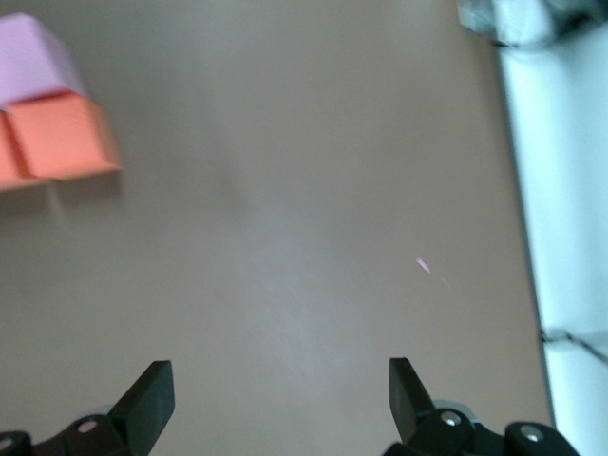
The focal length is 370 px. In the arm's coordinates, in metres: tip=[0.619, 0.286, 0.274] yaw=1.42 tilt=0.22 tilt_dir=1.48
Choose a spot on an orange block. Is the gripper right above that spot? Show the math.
Orange block: at (62, 130)
Where the gripper would land: (244, 257)
Gap right in the picture ≈ -0.164 m
Gap up in the picture ≈ 0.135 m
Picture right, in the arm's axes = (cos(yaw), sin(yaw)) = (cos(1.42), sin(1.42)) = (0.150, 0.989)
Picture up, in the arm's axes = (-sin(yaw), cos(yaw)) = (-0.989, 0.150)
Move = gap right · picture right + gap up · picture up = -0.164 · (0.150, 0.989) + 0.135 · (-0.989, 0.150) = (-0.158, -0.142) m
Target = tip + move = (0.619, 0.286) + (-0.158, -0.142) = (0.461, 0.144) m
Distance to move = √((-0.158)² + (-0.142)²) = 0.212 m
Lined up (within 0.02 m)? 0.212 ≥ 0.02, so no
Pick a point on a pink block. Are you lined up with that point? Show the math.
Pink block: at (36, 66)
Where the gripper would land: (244, 257)
Gap right in the picture ≈ -0.176 m
Gap up in the picture ≈ 0.186 m
Picture right, in the arm's axes = (cos(yaw), sin(yaw)) = (cos(1.42), sin(1.42)) = (0.150, 0.989)
Picture up, in the arm's axes = (-sin(yaw), cos(yaw)) = (-0.989, 0.150)
Move = gap right · picture right + gap up · picture up = -0.176 · (0.150, 0.989) + 0.186 · (-0.989, 0.150) = (-0.210, -0.146) m
Target = tip + move = (0.619, 0.286) + (-0.210, -0.146) = (0.409, 0.140) m
Distance to move = √((-0.210)² + (-0.146)²) = 0.256 m
Lined up (within 0.02 m)? 0.256 ≥ 0.02, so no
